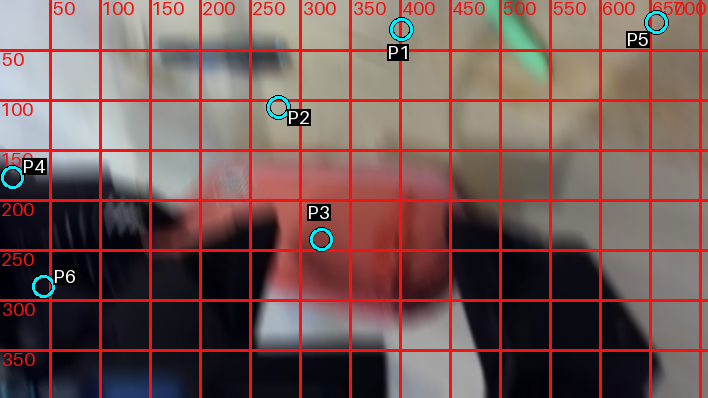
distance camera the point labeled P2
Approx. 30.1 cm
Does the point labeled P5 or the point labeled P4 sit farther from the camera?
The point labeled P4
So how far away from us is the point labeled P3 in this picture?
Approx. 22.0 cm
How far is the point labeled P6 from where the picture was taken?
Approx. 24.8 cm
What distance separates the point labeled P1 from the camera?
Approx. 23.1 cm
